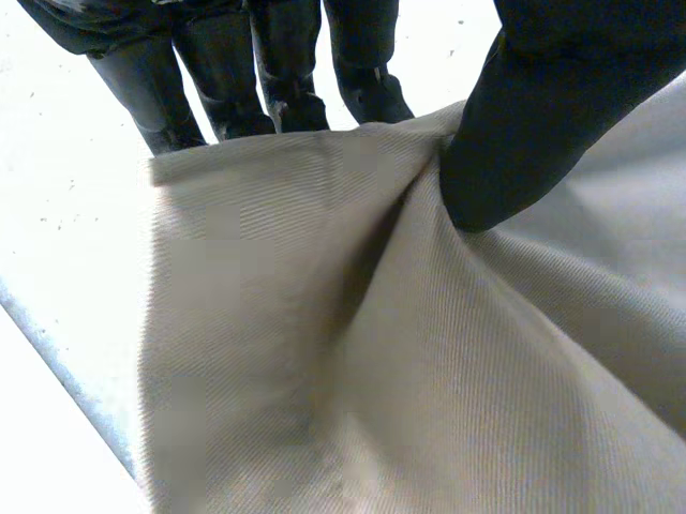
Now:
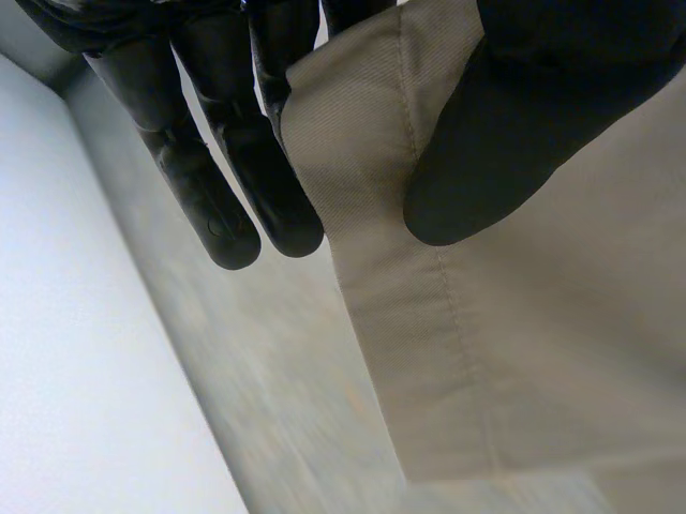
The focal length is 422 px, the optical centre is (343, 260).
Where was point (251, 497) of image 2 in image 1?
[73, 385]
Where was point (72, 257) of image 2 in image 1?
out of view
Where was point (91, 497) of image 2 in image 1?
out of view
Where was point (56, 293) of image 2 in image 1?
out of view
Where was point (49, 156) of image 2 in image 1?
out of view
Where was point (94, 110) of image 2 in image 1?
out of view
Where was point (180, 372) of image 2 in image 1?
out of view
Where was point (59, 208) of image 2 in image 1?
out of view
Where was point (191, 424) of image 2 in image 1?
[1, 332]
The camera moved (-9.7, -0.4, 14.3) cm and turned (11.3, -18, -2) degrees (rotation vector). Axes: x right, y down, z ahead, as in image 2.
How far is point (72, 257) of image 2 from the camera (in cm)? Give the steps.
Same point in image 1: out of view, so can't triangulate
Depth ≈ 67.1 cm
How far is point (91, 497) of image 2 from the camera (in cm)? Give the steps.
Same point in image 1: out of view, so can't triangulate
Depth ≈ 42.5 cm
